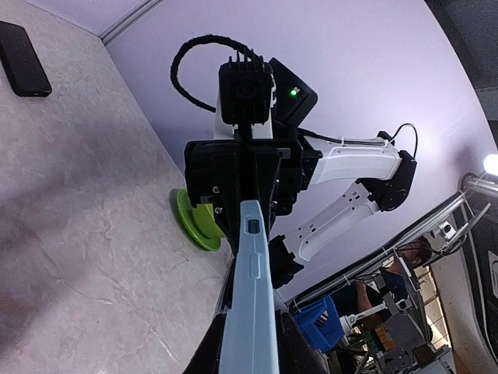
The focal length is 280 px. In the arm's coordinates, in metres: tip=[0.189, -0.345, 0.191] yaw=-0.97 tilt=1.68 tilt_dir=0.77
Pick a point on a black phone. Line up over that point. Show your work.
Black phone: at (25, 72)
Going straight down, the gripper lands: below the picture
Error right in the picture ≈ -0.306 m
Error up in the picture ≈ 0.220 m
Picture right, in the arm's axes = (cos(yaw), sin(yaw)) = (cos(-0.97), sin(-0.97)) = (0.565, -0.825)
Picture up, in the arm's axes = (-sin(yaw), cos(yaw)) = (0.825, 0.565)
Move = error right · picture right + error up · picture up = -0.306 · (0.565, -0.825) + 0.220 · (0.825, 0.565) = (0.009, 0.377) m
New position = tip + move = (0.189, -0.345) + (0.009, 0.377) = (0.198, 0.032) m
Length of the move = √(0.009² + 0.377²) = 0.377 m
Lined up already (within 0.02 m)? 0.377 ≥ 0.02, so no
